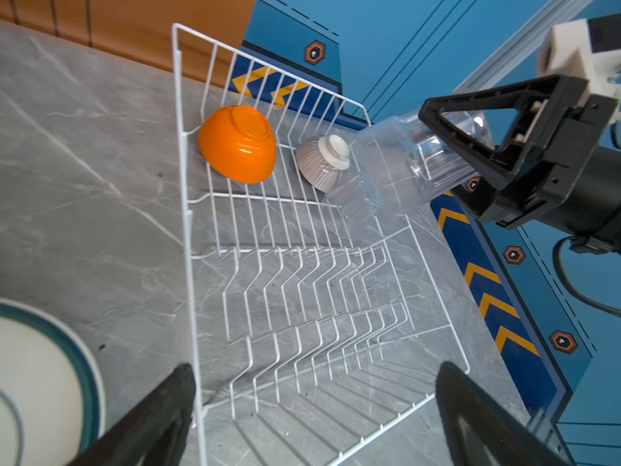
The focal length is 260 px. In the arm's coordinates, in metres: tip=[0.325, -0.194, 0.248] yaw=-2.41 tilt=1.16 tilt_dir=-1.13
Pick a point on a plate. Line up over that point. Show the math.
Plate: at (28, 379)
Where the gripper would land: (183, 408)
Gap right in the image ≈ -0.114 m
Gap up in the image ≈ 0.014 m
Image right, in the arm's axes = (cos(yaw), sin(yaw)) = (cos(-2.41), sin(-2.41)) = (-0.744, -0.668)
Image up, in the arm's axes = (-sin(yaw), cos(yaw)) = (0.668, -0.744)
Move = gap right × image right + gap up × image up = -0.114 × (-0.744, -0.668) + 0.014 × (0.668, -0.744) = (0.094, 0.066) m
Target = tip + move = (0.325, -0.194) + (0.094, 0.066) = (0.419, -0.128) m
Distance to move = √(0.094² + 0.066²) = 0.115 m
Lined up before moving (within 0.02 m)? 0.115 ≥ 0.02, so no
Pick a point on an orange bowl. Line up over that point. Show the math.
Orange bowl: at (235, 134)
Where the gripper would land: (183, 408)
Gap right in the image ≈ -0.026 m (measured in the arm's xy plane; from this camera angle, the point appears right of the landing spot)
Gap up in the image ≈ 0.281 m
Image right, in the arm's axes = (cos(yaw), sin(yaw)) = (cos(-2.41), sin(-2.41)) = (-0.744, -0.668)
Image up, in the arm's axes = (-sin(yaw), cos(yaw)) = (0.668, -0.744)
Move = gap right × image right + gap up × image up = -0.026 × (-0.744, -0.668) + 0.281 × (0.668, -0.744) = (0.207, -0.192) m
Target = tip + move = (0.325, -0.194) + (0.207, -0.192) = (0.532, -0.386) m
Distance to move = √(0.207² + (-0.192)²) = 0.282 m
Lined up before moving (within 0.02 m)? 0.282 ≥ 0.02, so no
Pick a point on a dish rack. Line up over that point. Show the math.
Dish rack: at (315, 303)
Where the gripper would land: (183, 408)
Gap right in the image ≈ 0.151 m
Gap up in the image ≈ 0.125 m
Image right, in the arm's axes = (cos(yaw), sin(yaw)) = (cos(-2.41), sin(-2.41)) = (-0.744, -0.668)
Image up, in the arm's axes = (-sin(yaw), cos(yaw)) = (0.668, -0.744)
Move = gap right × image right + gap up × image up = 0.151 × (-0.744, -0.668) + 0.125 × (0.668, -0.744) = (-0.029, -0.194) m
Target = tip + move = (0.325, -0.194) + (-0.029, -0.194) = (0.296, -0.388) m
Distance to move = √((-0.029)² + (-0.194)²) = 0.196 m
Lined up before moving (within 0.02 m)? 0.196 ≥ 0.02, so no
